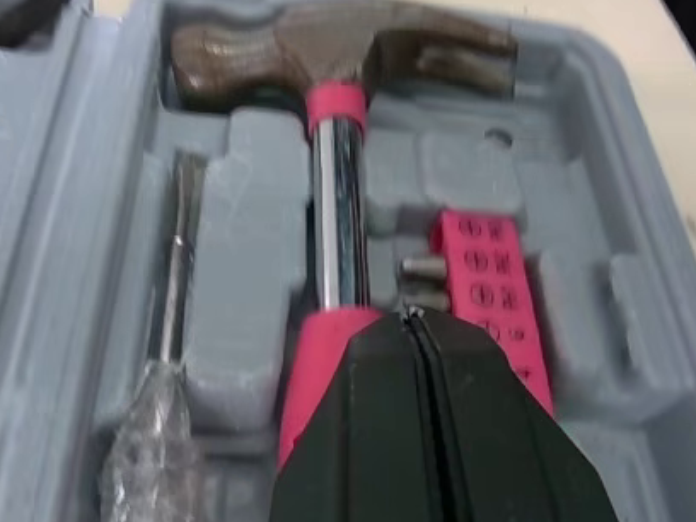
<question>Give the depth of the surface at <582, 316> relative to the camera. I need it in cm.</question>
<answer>about 12.7 centimetres</answer>
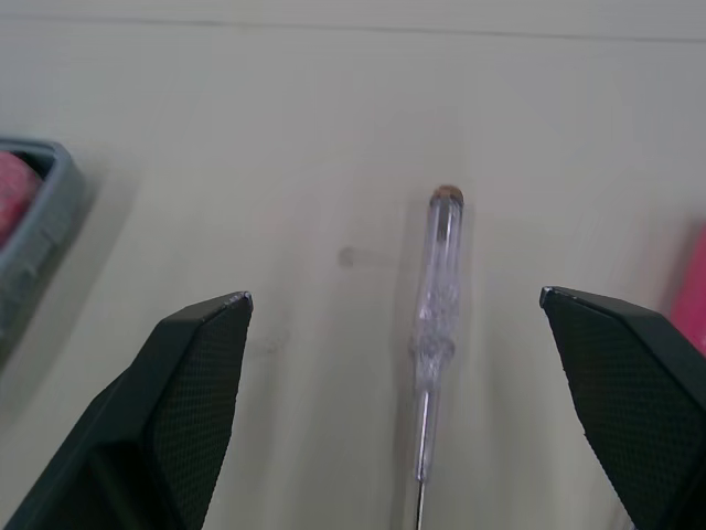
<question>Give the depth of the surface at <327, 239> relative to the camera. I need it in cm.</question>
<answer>about 18.7 centimetres</answer>
